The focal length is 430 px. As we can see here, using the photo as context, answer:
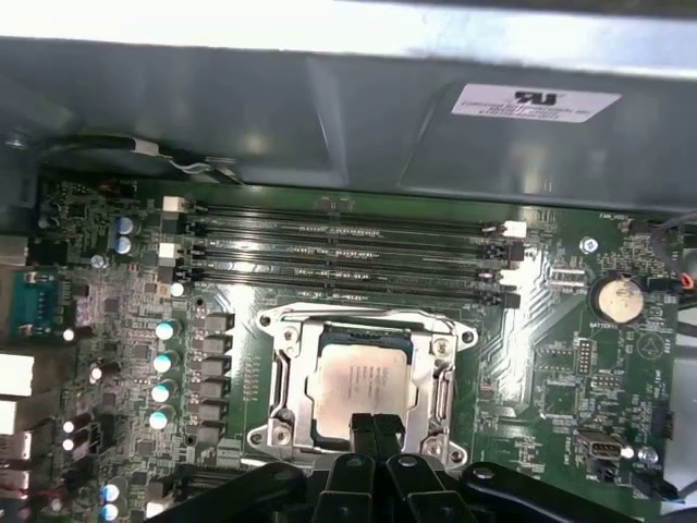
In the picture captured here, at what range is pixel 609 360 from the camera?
201 millimetres

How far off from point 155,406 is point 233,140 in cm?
13.8

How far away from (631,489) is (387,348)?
134 mm

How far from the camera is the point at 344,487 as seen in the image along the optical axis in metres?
0.099

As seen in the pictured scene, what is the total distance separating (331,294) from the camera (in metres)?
0.203

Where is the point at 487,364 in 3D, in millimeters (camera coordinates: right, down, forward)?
(66, 45, 203)

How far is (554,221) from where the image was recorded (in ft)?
0.660

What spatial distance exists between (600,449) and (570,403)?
0.022 metres

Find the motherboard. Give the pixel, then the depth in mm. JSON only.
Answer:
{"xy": [546, 338], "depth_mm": 202}

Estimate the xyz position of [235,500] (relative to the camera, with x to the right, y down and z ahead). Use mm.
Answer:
(-25, 53, 98)

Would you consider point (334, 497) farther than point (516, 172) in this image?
No

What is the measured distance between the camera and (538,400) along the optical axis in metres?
0.202

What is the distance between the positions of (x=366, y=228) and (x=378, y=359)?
2.37 inches

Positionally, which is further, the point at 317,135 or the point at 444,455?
the point at 444,455

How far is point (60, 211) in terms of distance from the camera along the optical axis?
209 mm

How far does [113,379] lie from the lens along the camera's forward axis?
0.207 meters

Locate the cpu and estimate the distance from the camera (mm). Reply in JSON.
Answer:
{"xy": [358, 380], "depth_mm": 196}

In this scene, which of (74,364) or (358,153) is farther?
(74,364)

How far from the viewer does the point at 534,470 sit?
202mm

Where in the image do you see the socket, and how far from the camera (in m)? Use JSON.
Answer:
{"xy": [281, 372], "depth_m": 0.201}
